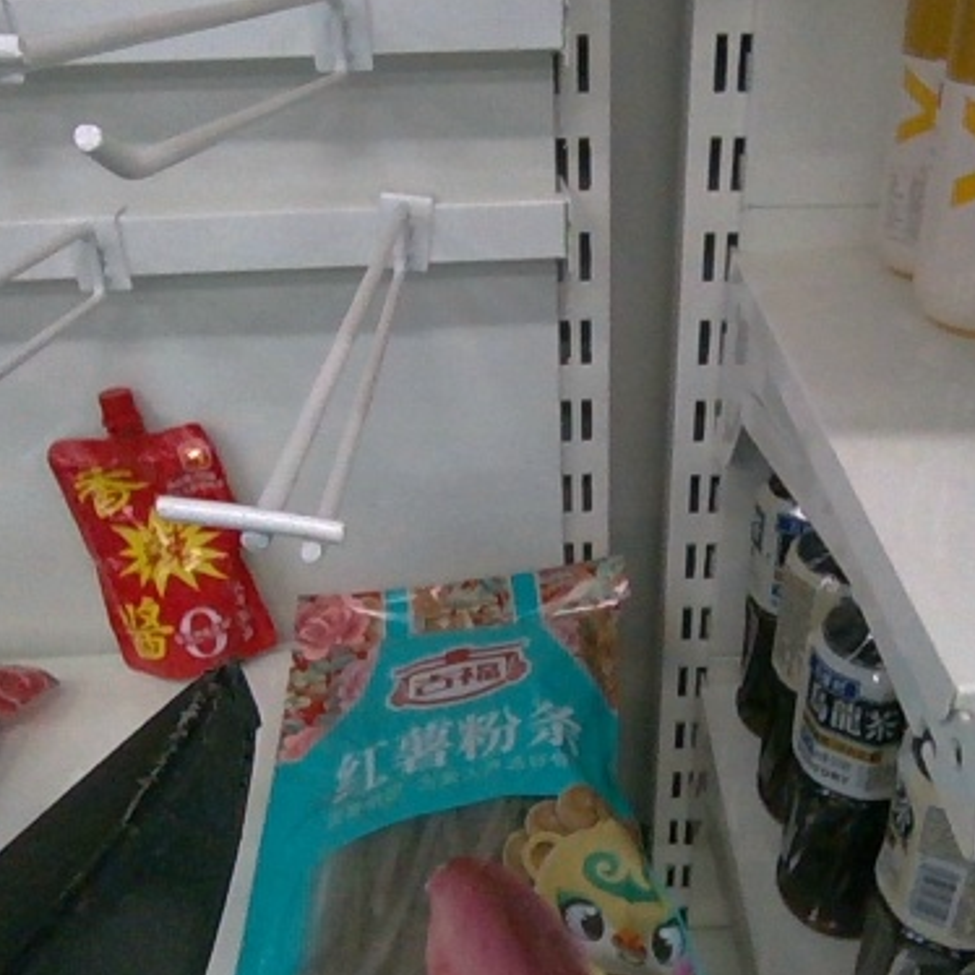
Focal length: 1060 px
Q: Need to align with the teal snack bag at column 460, row 916: what's my horizontal and vertical correction? I need it in centimetres. Reply in plain English.
A: Adjust 5.7 centimetres to the left and 29.3 centimetres down.
Q: So how far away from us is the teal snack bag at column 460, row 916 in this picture? I need it in centimetres. Reply in plain English.
A: I'd say 41.8 centimetres.
